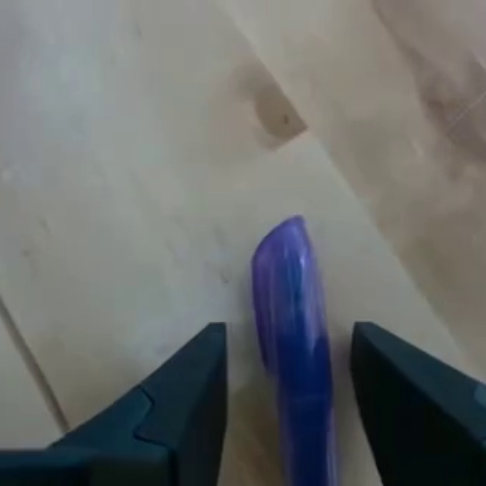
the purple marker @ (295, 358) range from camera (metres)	0.099
